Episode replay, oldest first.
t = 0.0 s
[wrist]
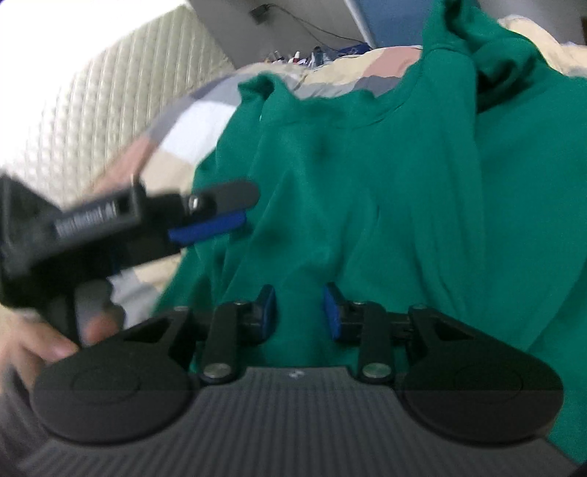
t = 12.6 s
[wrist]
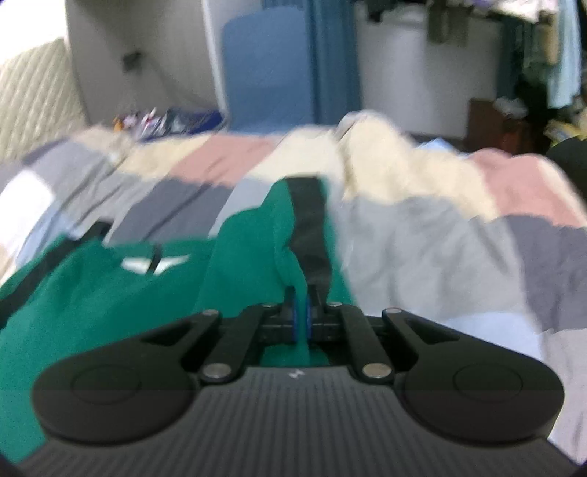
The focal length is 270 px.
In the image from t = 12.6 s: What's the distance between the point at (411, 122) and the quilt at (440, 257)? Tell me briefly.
2154 mm or so.
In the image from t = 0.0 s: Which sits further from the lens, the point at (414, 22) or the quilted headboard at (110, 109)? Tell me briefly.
It would be the point at (414, 22).
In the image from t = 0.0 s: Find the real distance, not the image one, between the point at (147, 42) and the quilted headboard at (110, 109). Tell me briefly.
About 300 mm, straight-line.
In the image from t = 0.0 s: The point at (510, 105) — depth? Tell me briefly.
It's about 195 mm away.
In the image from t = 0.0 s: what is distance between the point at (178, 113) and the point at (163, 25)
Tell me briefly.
It's about 485 mm.
